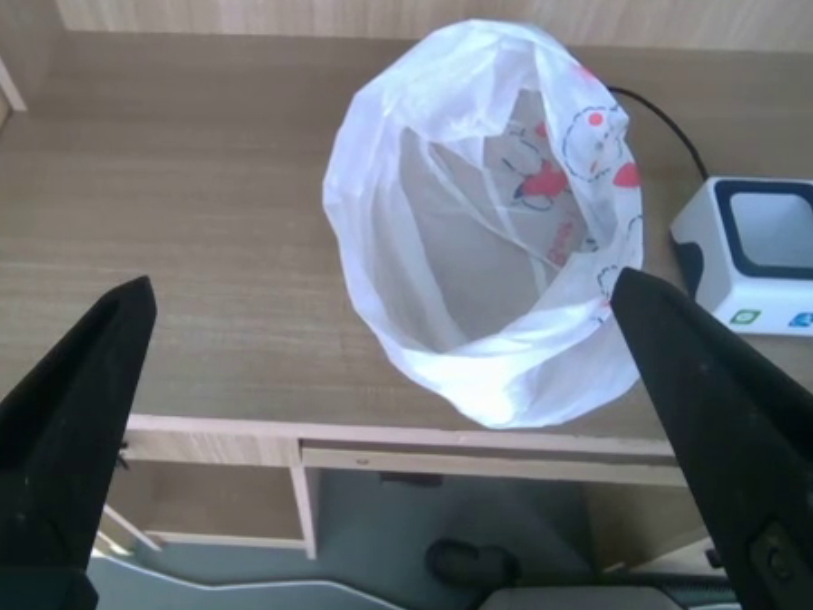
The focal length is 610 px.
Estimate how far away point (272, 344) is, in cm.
46.6
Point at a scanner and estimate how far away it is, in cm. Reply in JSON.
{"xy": [765, 252], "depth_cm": 44.6}
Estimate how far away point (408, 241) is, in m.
0.499
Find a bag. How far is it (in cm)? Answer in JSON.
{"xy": [489, 218], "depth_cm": 53.2}
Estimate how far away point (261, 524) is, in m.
0.972
